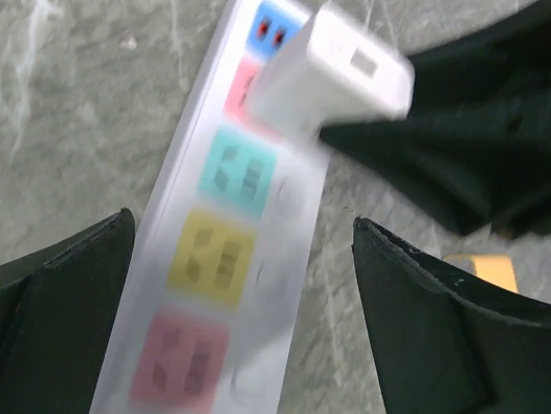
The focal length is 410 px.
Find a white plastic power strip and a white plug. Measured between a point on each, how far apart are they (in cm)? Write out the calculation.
White plastic power strip: pixel (198, 350), depth ≈ 16.3 cm
White plug: pixel (335, 73), depth ≈ 16.0 cm
Difference across the image ≈ 12.2 cm
Depth difference = 16.3 - 16.0 = 0.3 cm
Total distance = √(difference across the image² + depth difference²) = √(12.2² + 0.3²) = 12.2 cm
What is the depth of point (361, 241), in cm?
13.6
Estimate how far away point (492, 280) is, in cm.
27.1
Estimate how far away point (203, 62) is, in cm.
21.8
